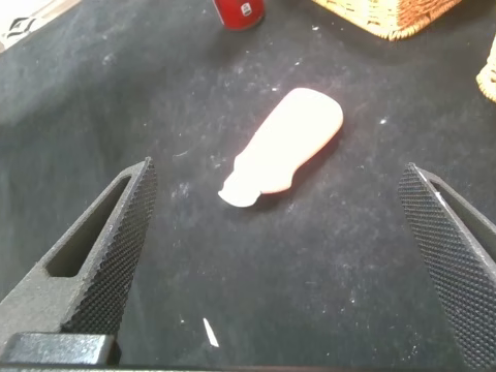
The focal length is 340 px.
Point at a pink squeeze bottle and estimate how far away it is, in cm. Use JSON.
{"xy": [291, 135], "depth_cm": 27.2}
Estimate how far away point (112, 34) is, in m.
0.525
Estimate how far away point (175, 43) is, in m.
0.450
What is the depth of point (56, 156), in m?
0.406
